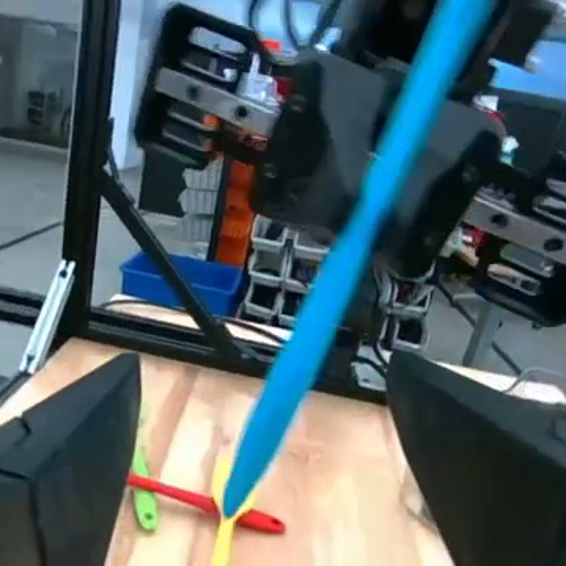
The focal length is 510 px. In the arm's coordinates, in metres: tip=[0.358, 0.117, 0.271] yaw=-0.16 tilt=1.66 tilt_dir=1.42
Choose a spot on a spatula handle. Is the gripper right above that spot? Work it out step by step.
Spatula handle: pixel (352, 274)
Going straight down, the gripper lands: below the image
Gap right in the image ~ 0.020 m
Gap up in the image ~ 0.017 m
Image right, in the arm's axes = (cos(yaw), sin(yaw)) = (cos(-0.16), sin(-0.16)) = (0.987, -0.159)
Image up, in the arm's axes = (-sin(yaw), cos(yaw)) = (0.159, 0.987)
Move = gap right * image right + gap up * image up = 0.020 * (0.987, -0.159) + 0.017 * (0.159, 0.987) = (0.022, 0.014) m
Target = tip + move = (0.358, 0.117) + (0.022, 0.014) = (0.380, 0.131) m
Length of the move = sqrt(0.022**2 + 0.014**2) = 0.026 m
Lined up (within 0.02 m)? 0.026 >= 0.02, so no
